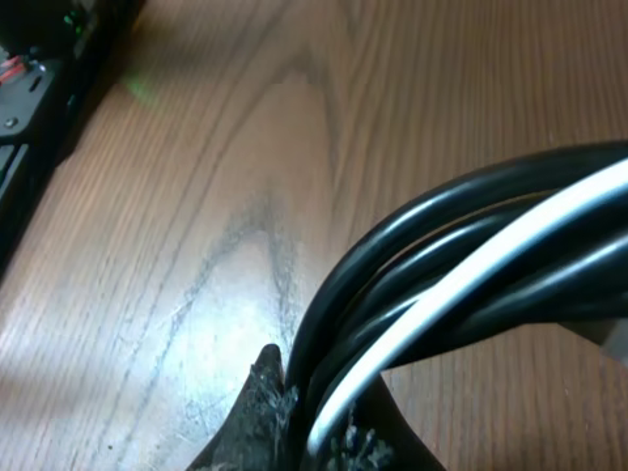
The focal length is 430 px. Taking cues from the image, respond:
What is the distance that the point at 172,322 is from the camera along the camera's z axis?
205 mm

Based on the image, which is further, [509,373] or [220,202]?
[220,202]

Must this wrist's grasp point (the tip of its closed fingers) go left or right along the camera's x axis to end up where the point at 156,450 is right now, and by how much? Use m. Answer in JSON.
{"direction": "left", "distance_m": 0.064}

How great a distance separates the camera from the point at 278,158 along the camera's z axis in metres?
0.233

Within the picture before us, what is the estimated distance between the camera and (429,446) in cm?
15.3

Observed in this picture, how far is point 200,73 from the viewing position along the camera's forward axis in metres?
0.286

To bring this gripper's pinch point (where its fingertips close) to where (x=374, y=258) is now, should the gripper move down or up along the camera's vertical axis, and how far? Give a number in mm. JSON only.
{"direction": "up", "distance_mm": 30}

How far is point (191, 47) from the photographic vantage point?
0.302 m

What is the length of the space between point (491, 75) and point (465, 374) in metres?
0.151

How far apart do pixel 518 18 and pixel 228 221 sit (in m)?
0.192

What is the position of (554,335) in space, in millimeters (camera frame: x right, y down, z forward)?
(89, 37, 159)

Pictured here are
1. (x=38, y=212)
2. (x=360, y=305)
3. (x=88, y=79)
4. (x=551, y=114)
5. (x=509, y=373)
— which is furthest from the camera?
(x=88, y=79)

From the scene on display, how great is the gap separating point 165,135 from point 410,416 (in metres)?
0.214

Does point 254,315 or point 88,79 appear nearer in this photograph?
point 254,315

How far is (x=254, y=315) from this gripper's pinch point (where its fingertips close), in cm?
10.3

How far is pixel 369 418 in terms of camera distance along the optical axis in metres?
0.065

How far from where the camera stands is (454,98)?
0.720 ft

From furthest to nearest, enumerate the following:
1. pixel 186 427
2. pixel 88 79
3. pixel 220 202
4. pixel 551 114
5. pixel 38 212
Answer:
pixel 88 79, pixel 38 212, pixel 220 202, pixel 551 114, pixel 186 427

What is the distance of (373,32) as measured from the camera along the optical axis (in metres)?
0.258

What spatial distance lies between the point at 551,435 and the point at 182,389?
146mm

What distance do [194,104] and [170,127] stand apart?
0.022 m

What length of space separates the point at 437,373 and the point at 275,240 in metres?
0.095

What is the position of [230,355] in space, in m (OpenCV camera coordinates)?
(-0.037, 0.054, 0.189)

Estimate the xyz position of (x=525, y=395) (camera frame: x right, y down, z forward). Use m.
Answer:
(0.075, 0.057, 0.153)

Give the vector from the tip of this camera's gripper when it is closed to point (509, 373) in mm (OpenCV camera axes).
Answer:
(74, 16, 62)

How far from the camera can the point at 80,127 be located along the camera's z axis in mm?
296

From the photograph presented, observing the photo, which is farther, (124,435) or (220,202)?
(220,202)
